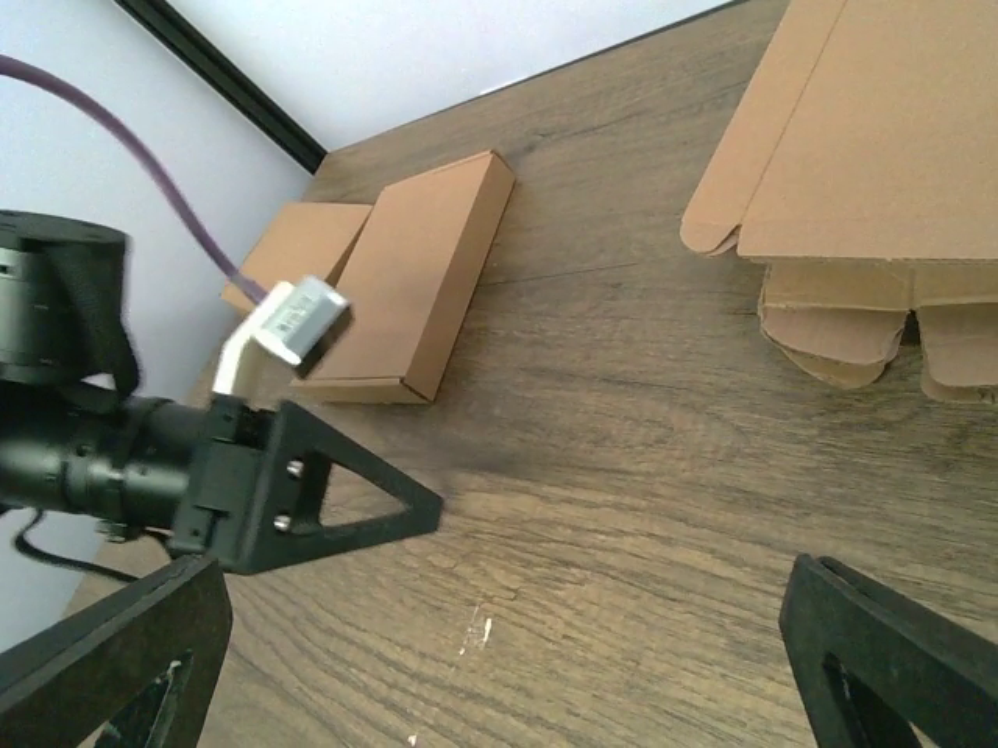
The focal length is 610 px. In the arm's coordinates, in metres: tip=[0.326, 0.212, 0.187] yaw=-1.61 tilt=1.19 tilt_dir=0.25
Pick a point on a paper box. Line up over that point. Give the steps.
Paper box: pixel (850, 178)
Spot straight below the gripper: (798, 730)
Gap right in the image ≈ 0.088 m
Gap up in the image ≈ 0.202 m
Image right, in the arm's axes = (cos(yaw), sin(yaw)) = (cos(-1.61), sin(-1.61)) = (-0.039, -0.999)
Image up, in the arm's axes = (-sin(yaw), cos(yaw)) = (0.999, -0.039)
Move = gap right × image right + gap up × image up = 0.088 × (-0.039, -0.999) + 0.202 × (0.999, -0.039) = (0.198, -0.096) m
Target = tip + move = (0.326, 0.212) + (0.198, -0.096) = (0.524, 0.116) m
Distance to move = √(0.198² + (-0.096)²) = 0.220 m
Lined up before moving (within 0.02 m)? 0.220 ≥ 0.02, so no
